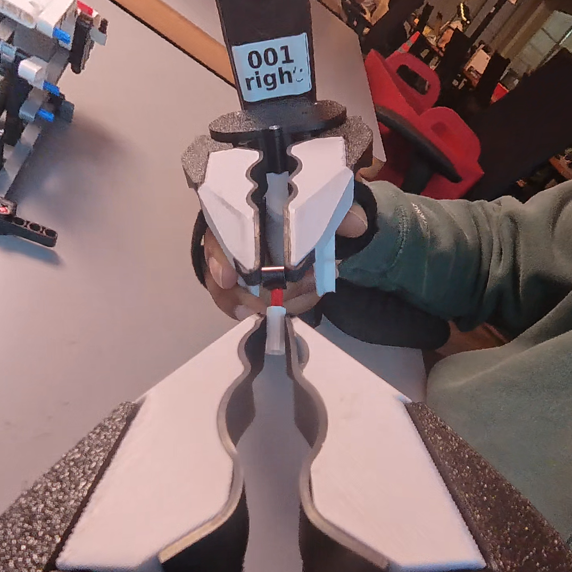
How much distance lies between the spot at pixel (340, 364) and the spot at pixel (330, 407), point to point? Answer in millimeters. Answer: 18
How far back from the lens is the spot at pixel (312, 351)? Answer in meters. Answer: 0.11
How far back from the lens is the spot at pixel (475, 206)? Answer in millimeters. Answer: 419
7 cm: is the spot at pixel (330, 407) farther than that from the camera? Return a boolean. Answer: true
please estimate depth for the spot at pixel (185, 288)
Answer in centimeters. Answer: 30
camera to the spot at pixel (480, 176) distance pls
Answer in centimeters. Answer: 109
